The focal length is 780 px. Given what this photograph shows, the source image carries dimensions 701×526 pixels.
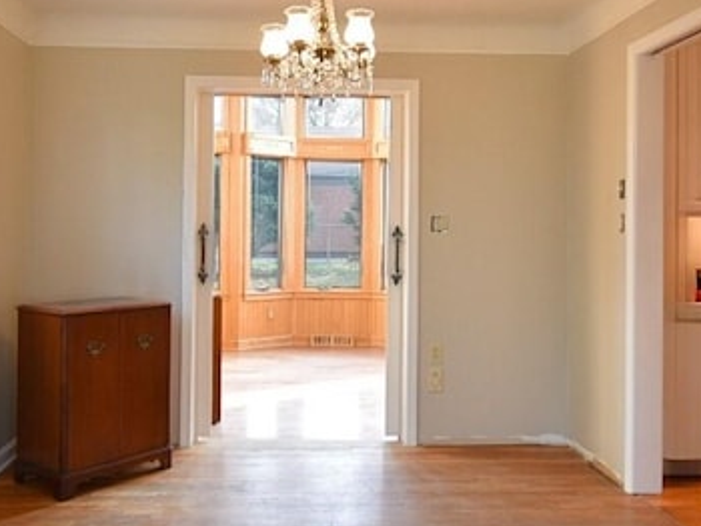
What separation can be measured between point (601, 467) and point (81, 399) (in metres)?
2.71

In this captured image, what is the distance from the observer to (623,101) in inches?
159

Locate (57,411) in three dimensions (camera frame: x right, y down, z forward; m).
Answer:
(-1.37, 0.69, 3.46)

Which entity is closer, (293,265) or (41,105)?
(41,105)

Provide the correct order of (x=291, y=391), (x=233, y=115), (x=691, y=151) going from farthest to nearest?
(x=233, y=115), (x=291, y=391), (x=691, y=151)

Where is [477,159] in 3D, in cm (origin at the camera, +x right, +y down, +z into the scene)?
(72, -60, 472)

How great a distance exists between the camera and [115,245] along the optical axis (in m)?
4.38

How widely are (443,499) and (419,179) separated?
1.87m

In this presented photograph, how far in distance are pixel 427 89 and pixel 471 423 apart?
6.50ft

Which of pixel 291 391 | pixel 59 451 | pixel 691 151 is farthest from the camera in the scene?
pixel 291 391

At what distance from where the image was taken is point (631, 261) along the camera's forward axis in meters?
3.94

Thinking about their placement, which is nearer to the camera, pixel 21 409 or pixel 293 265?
pixel 21 409

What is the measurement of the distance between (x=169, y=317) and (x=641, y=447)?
7.95 ft

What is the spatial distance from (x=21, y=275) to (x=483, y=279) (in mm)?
2674

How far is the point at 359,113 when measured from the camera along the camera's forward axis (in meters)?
9.68

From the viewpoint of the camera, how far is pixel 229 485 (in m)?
3.76

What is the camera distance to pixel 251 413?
18.0ft

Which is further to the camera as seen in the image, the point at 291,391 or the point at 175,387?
the point at 291,391

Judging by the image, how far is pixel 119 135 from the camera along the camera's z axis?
172 inches

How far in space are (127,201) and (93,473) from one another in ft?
5.26

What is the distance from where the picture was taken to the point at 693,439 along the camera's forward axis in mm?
4193

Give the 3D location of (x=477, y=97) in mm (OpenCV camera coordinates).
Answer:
(719, -960, 4721)

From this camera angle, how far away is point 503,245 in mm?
4735
